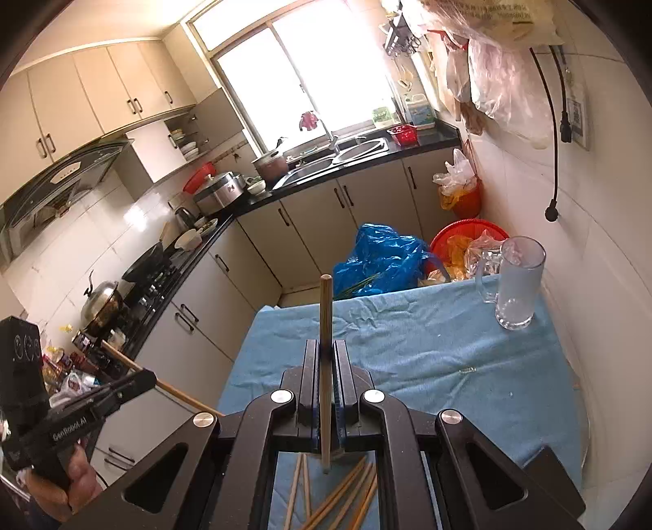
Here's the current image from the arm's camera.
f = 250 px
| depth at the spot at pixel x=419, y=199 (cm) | 124.7 |
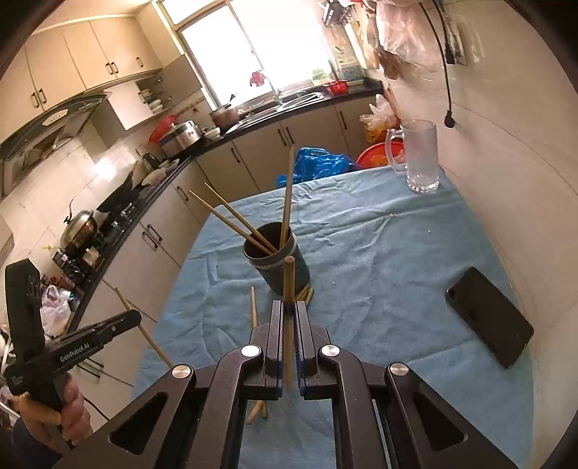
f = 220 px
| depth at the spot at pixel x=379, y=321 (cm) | 28.2 |
